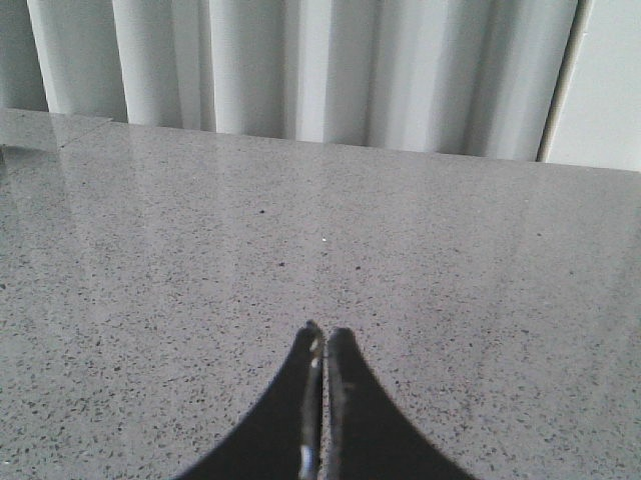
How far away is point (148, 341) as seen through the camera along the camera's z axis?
300 millimetres

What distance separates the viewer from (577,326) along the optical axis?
0.333 m

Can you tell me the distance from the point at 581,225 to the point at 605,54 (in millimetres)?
211

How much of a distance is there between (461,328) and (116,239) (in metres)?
0.278

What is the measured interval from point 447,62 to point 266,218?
0.308m

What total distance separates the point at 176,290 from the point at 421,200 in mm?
265

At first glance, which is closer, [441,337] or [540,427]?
[540,427]

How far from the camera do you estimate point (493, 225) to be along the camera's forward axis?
18.05 inches

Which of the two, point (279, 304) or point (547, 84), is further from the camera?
point (547, 84)

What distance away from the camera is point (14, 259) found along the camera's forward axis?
14.55 inches

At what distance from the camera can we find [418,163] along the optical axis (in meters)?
0.593

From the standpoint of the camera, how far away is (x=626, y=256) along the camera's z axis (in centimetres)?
42.0

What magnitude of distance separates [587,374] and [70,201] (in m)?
0.439

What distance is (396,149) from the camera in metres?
0.634

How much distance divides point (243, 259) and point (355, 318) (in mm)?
107

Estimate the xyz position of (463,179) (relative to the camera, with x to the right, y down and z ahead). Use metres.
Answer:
(0.157, -0.056, 0.554)

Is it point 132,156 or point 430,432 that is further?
point 132,156

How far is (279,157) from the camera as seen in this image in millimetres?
587

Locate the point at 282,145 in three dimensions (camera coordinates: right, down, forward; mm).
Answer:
(-53, -107, 627)

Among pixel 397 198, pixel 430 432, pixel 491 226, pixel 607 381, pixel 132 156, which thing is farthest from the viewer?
pixel 132 156

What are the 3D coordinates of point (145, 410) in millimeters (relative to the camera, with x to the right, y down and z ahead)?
(-92, 94, 256)

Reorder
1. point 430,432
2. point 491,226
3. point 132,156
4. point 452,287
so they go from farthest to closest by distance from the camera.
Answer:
point 132,156 → point 491,226 → point 452,287 → point 430,432

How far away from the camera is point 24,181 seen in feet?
1.611
